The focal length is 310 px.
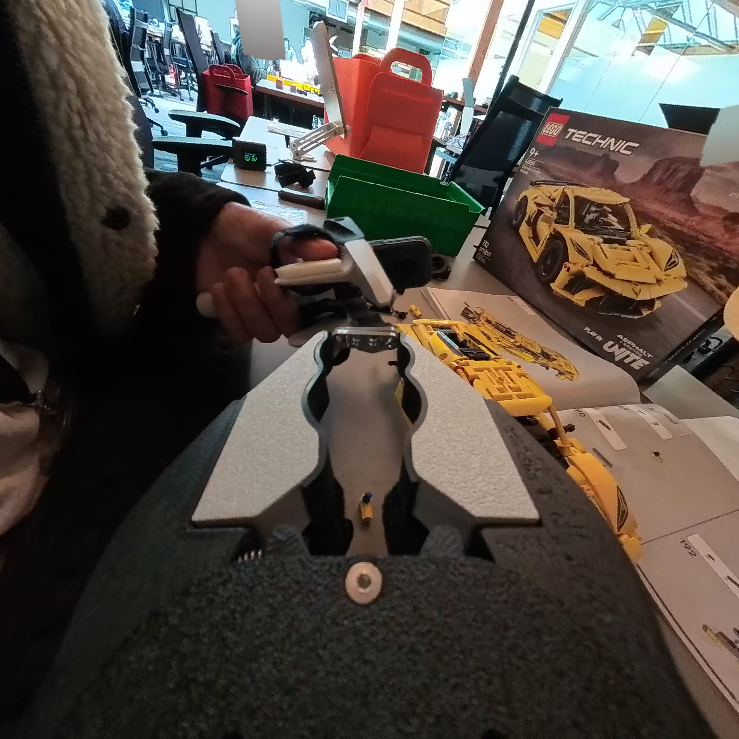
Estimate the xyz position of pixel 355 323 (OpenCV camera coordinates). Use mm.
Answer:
(-9, -28, 191)

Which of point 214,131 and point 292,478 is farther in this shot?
point 214,131

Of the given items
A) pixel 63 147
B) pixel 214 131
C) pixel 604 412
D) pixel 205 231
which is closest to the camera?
pixel 63 147

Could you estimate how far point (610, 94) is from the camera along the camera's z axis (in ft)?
12.779

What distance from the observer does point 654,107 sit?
3.512 m

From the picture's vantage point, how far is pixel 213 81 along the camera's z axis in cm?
236.4

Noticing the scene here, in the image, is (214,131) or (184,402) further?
(214,131)

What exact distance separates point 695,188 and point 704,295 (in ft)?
0.415

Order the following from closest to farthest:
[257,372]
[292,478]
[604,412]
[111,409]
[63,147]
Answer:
[292,478]
[63,147]
[111,409]
[257,372]
[604,412]

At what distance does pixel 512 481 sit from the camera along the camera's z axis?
0.228 ft

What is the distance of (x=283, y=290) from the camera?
0.689ft

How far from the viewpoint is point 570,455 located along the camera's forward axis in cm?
24.4

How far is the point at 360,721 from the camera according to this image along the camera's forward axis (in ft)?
0.122

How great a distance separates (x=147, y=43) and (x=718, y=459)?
19.366 feet

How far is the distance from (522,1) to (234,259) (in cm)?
646.6

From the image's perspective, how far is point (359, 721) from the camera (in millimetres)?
37

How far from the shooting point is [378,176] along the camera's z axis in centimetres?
71.3

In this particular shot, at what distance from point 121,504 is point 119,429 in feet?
0.169

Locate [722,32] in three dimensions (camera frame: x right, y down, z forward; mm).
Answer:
(3553, -3394, 3123)

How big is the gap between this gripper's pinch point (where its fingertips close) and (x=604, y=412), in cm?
32.1

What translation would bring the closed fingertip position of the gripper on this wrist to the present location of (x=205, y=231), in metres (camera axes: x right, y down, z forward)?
(-0.128, -0.094, 0.092)

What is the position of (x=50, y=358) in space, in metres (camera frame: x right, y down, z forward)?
(-0.231, -0.008, 0.225)

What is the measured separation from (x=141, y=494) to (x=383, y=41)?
6.774 metres

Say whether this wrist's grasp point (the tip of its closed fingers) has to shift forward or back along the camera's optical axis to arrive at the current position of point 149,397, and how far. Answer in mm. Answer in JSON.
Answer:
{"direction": "forward", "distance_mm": 68}

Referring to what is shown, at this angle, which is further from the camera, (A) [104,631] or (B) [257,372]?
(B) [257,372]

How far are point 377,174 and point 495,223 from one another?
11.67 inches

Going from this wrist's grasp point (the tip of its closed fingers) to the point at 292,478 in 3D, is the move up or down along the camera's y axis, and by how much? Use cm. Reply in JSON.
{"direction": "down", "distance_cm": 4.0}
